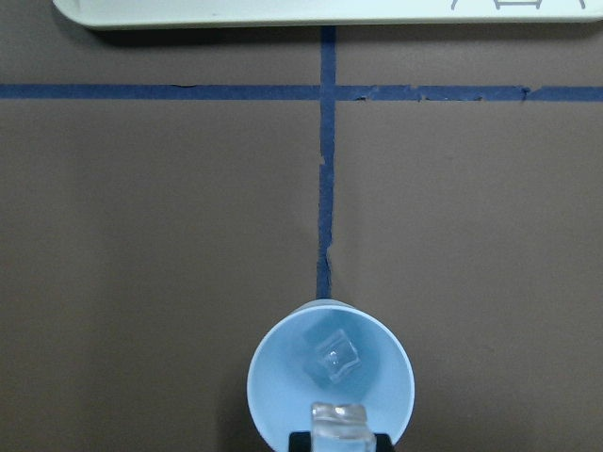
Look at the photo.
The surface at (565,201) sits 28 centimetres from the camera.
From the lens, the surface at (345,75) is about 28 centimetres away.
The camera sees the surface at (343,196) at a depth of 28 centimetres.
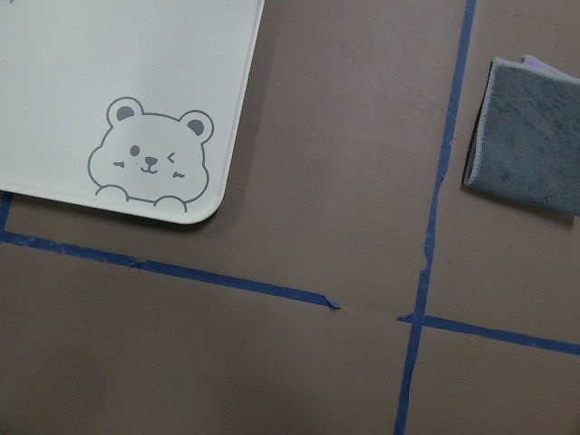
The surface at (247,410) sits 37 centimetres from the camera.
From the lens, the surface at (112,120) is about 40 centimetres away.
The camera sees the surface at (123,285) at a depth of 38 centimetres.
